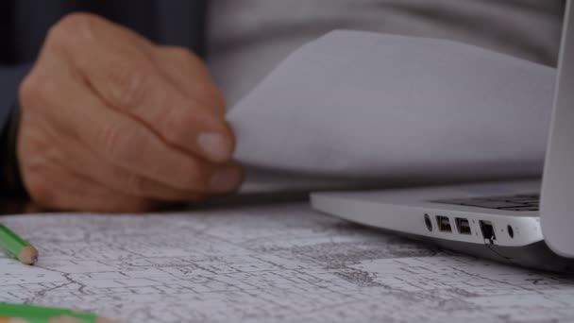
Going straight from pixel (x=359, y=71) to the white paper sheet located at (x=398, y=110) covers 4 cm.
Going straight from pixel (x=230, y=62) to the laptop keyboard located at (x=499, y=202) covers 34 cm.
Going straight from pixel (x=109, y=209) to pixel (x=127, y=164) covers 4 cm.
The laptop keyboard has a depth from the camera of 49 cm.
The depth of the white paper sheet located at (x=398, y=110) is 56 cm.
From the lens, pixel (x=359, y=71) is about 54 cm away.
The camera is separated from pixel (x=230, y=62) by 78 cm.
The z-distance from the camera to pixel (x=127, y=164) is 69 cm.
